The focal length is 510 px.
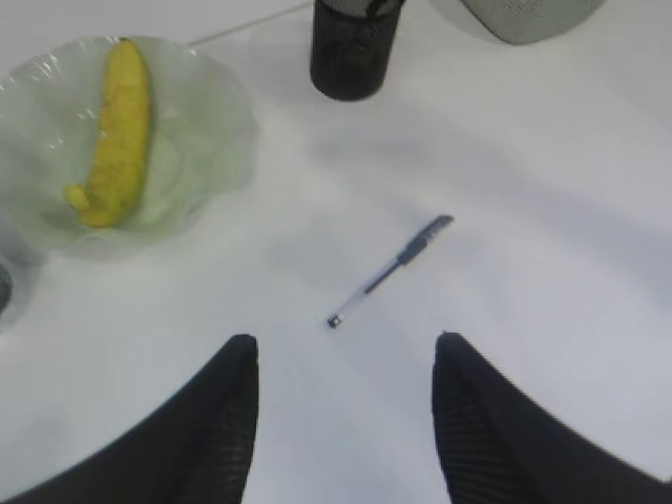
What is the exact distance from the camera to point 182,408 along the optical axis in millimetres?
85

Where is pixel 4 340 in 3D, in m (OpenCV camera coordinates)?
(-0.244, 0.078, 0.383)

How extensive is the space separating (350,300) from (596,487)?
1.177 feet

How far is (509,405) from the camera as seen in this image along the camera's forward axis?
8.6 centimetres

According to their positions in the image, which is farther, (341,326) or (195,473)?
(341,326)

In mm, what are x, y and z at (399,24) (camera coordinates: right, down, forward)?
(71, -238, 589)

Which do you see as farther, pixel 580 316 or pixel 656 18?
pixel 656 18

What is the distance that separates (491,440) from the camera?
0.081 metres

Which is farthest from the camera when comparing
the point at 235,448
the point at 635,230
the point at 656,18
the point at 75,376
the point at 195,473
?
the point at 656,18

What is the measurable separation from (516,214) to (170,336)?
0.318m

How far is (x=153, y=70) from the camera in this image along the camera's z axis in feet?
1.563

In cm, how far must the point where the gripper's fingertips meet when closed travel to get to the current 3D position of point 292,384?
27.9

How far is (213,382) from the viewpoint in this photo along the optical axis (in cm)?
9.3

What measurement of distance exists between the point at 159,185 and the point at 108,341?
141mm

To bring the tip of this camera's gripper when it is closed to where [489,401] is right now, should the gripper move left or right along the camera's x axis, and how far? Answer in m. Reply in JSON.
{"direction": "right", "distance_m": 0.023}

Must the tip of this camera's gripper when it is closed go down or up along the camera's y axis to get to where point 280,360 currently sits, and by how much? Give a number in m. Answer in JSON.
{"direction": "down", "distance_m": 0.064}

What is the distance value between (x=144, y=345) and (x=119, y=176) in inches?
5.37

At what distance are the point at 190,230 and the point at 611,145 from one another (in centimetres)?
42.3

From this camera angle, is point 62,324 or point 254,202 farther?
point 254,202

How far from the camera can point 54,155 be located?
1.485 ft

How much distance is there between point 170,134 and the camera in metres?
0.482

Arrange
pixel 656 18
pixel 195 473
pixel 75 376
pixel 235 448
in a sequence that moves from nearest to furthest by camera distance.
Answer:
1. pixel 195 473
2. pixel 235 448
3. pixel 75 376
4. pixel 656 18

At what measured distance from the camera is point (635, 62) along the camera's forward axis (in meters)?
0.592

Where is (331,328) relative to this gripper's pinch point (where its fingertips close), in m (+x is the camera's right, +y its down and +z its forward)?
(-0.007, 0.042, 0.288)

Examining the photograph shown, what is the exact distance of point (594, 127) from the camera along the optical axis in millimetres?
539

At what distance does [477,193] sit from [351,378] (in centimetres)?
21.2

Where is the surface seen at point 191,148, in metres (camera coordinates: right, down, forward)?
(-0.134, -0.079, 0.477)
